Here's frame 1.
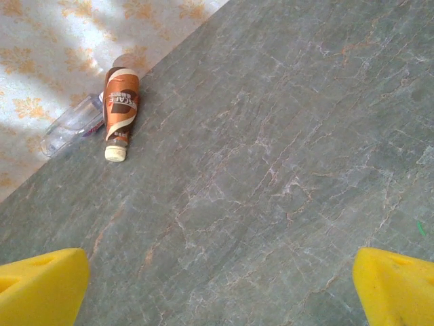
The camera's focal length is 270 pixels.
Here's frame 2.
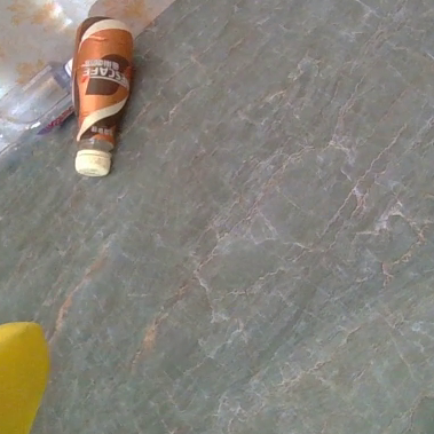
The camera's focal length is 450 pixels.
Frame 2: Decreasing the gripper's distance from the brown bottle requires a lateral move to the left.
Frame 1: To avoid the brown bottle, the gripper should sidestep right.
